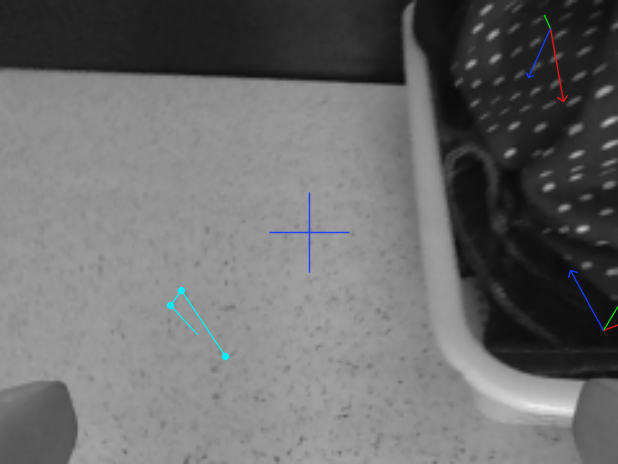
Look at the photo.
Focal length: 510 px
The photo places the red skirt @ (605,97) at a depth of 19.2 cm.
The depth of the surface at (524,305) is 26.3 cm.
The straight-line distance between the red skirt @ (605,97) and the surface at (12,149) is 47.5 cm.
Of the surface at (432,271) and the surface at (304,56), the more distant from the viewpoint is the surface at (304,56).
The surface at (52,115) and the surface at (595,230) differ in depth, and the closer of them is the surface at (595,230).
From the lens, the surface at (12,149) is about 46.4 cm away.
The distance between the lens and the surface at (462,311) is 20.3 cm.
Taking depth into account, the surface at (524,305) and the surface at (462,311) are 8.0 cm apart.
